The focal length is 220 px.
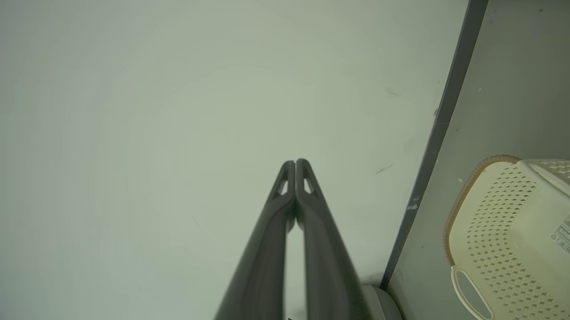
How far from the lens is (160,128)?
519mm

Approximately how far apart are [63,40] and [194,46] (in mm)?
239

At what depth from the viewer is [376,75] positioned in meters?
0.508

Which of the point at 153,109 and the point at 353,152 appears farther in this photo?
the point at 353,152

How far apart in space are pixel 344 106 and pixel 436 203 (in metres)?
0.460

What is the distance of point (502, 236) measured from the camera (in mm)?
441

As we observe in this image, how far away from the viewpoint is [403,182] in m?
0.730

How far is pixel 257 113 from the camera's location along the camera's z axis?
54.1cm

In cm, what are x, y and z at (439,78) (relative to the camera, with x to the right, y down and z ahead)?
(36.8, -19.7, 52.3)

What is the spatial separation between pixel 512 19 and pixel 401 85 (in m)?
0.225

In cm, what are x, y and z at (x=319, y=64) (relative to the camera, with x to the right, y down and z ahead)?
(7.2, -20.9, 48.2)

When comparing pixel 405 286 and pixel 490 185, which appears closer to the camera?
pixel 490 185

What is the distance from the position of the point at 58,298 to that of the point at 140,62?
1.104m

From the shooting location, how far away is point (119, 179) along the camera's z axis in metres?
0.593

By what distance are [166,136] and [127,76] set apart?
151mm

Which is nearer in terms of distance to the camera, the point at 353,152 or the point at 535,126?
the point at 535,126

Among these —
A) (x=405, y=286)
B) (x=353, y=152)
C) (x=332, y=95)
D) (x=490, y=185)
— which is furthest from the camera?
(x=405, y=286)

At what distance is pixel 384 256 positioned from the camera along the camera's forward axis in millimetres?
1012

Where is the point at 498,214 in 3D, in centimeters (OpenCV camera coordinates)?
(41.7, 11.0, 42.0)

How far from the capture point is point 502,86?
1.446 feet

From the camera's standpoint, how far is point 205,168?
60.5 centimetres

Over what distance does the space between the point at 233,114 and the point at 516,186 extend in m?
0.578

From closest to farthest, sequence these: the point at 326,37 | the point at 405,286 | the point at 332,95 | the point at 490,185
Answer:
the point at 490,185 < the point at 326,37 < the point at 332,95 < the point at 405,286
